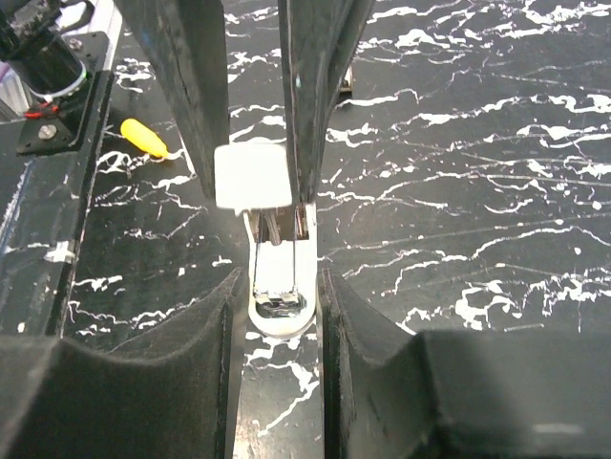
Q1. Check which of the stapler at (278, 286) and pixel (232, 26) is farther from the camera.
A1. Pixel (232, 26).

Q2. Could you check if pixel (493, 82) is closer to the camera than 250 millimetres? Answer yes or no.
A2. No.

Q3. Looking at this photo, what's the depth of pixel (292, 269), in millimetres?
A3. Around 144 millimetres.

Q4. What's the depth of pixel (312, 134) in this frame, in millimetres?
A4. Around 97 millimetres.

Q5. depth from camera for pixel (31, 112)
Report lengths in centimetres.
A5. Around 42.0 centimetres.

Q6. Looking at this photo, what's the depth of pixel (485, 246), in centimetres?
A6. Around 29.8 centimetres.

